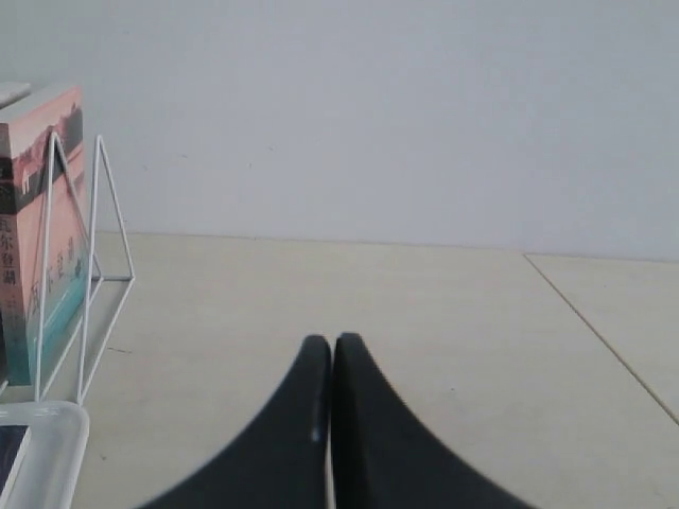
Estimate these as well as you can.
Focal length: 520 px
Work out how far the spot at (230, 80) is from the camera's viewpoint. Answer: About 598 mm from the camera.
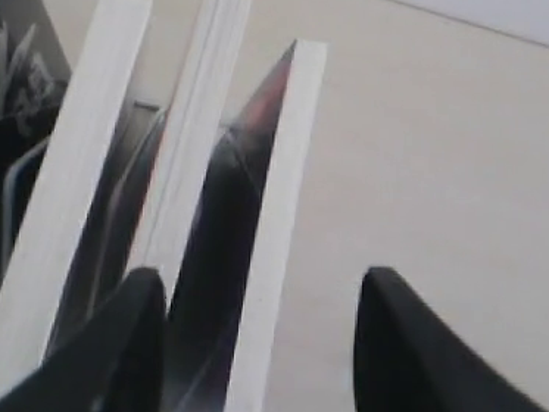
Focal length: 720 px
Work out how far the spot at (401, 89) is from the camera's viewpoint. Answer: About 480 mm from the camera.
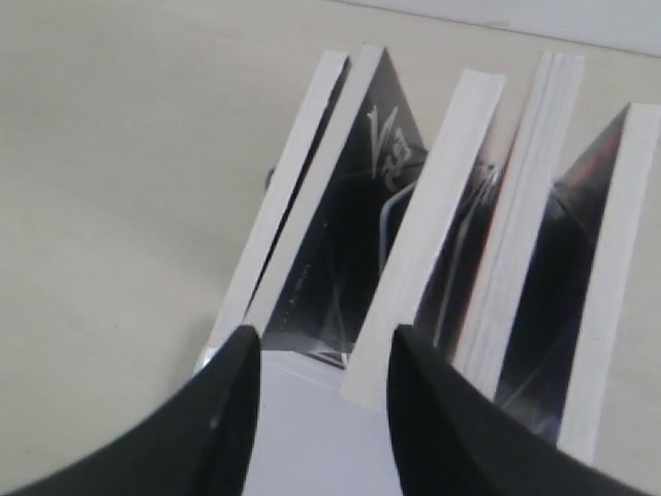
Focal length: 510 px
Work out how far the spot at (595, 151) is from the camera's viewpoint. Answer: About 232 mm from the camera.
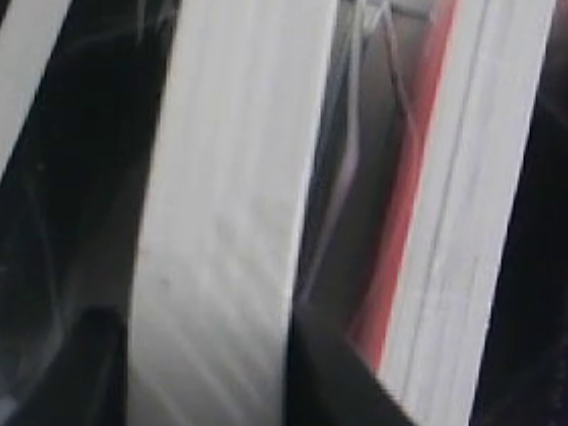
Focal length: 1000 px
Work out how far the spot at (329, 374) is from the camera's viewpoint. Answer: About 92 mm from the camera.
